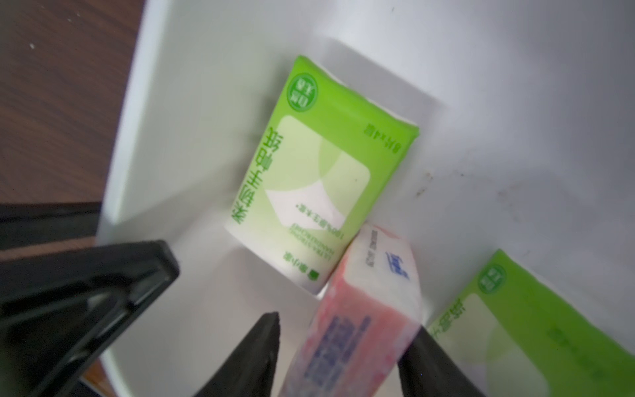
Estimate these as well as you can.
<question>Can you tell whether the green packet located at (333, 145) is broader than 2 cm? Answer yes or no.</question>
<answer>yes</answer>
